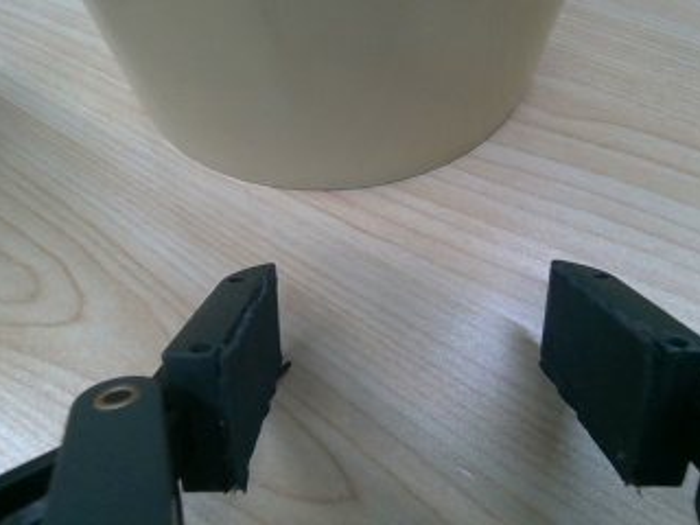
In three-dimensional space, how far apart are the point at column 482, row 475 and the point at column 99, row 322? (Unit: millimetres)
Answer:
93 millimeters
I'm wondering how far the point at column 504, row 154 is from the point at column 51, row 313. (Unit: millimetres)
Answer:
126 millimeters
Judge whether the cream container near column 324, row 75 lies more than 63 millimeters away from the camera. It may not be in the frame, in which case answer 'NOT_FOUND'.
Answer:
yes
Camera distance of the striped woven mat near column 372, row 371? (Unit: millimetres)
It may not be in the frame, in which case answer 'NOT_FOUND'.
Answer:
NOT_FOUND
